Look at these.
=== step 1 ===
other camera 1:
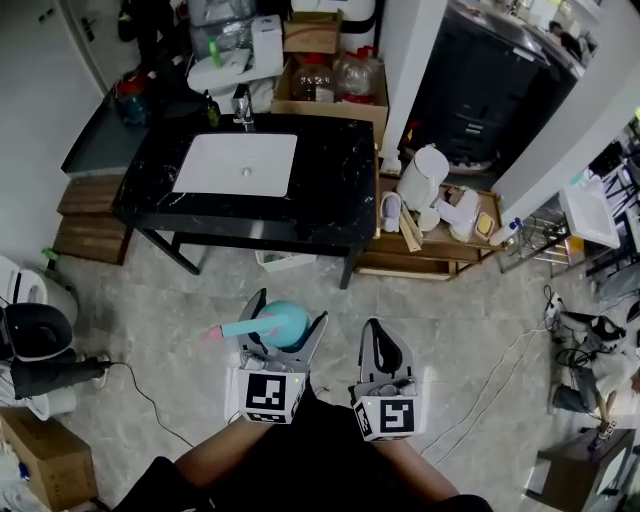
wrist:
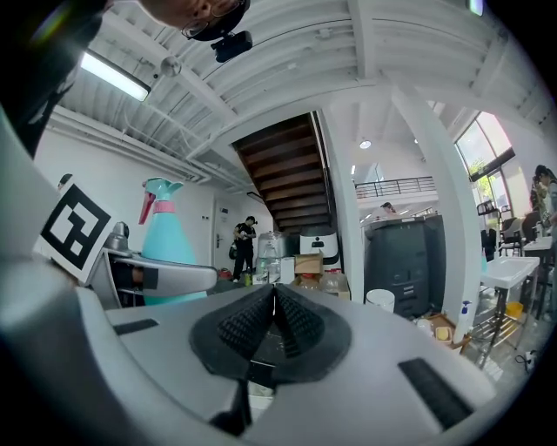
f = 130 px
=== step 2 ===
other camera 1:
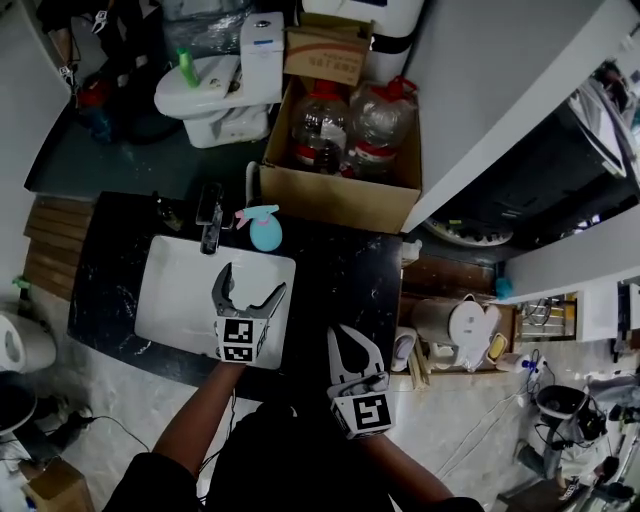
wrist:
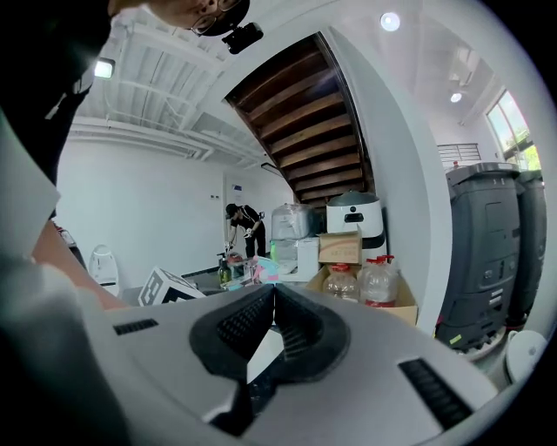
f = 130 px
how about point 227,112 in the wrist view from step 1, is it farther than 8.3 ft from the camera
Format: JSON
{"answer": false}
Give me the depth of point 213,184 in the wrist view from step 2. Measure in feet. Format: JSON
{"answer_ft": 8.1}
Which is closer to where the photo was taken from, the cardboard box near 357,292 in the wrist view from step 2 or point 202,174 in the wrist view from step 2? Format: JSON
{"answer": "cardboard box near 357,292 in the wrist view from step 2"}
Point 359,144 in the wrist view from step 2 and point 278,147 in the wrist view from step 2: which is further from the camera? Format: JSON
{"answer": "point 278,147 in the wrist view from step 2"}
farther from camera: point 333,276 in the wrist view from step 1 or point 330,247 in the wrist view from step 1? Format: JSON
{"answer": "point 330,247 in the wrist view from step 1"}
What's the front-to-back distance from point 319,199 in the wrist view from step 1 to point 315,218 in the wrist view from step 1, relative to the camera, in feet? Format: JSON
{"answer_ft": 1.4}
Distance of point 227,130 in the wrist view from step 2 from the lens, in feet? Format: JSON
{"answer_ft": 6.4}
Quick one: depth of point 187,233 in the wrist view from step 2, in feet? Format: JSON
{"answer_ft": 6.8}
